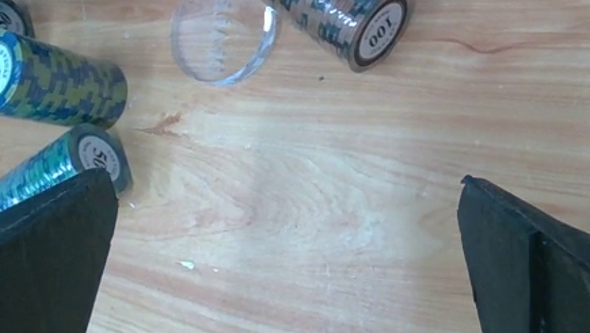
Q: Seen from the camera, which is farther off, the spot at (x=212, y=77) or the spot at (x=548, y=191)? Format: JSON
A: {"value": "spot at (x=212, y=77)"}
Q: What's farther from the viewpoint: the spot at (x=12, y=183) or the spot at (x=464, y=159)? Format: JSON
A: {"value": "spot at (x=12, y=183)"}
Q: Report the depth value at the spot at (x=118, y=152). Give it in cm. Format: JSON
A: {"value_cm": 30.5}
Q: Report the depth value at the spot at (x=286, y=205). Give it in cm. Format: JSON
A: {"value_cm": 26.7}
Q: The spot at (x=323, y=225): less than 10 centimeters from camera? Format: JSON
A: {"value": false}
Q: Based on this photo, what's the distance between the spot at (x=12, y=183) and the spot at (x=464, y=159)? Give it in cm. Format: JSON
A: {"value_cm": 21.4}
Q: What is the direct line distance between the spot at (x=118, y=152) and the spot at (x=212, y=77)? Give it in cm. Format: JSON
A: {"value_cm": 6.6}
